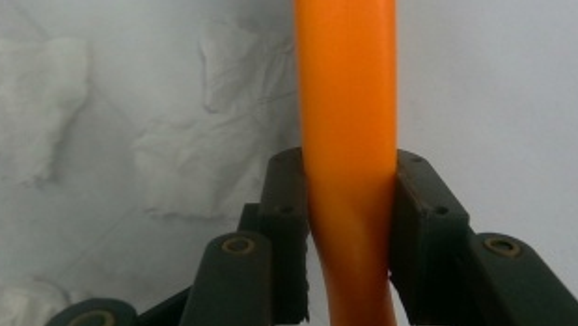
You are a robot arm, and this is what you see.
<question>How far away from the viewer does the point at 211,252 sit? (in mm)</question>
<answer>71 mm</answer>
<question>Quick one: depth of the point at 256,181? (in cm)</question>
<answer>15.3 cm</answer>
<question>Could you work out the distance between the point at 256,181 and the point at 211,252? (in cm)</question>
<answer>8.3 cm</answer>
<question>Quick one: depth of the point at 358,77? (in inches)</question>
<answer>3.3 in</answer>
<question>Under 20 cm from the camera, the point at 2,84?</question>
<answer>Yes</answer>
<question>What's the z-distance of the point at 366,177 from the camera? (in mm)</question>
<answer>88 mm</answer>
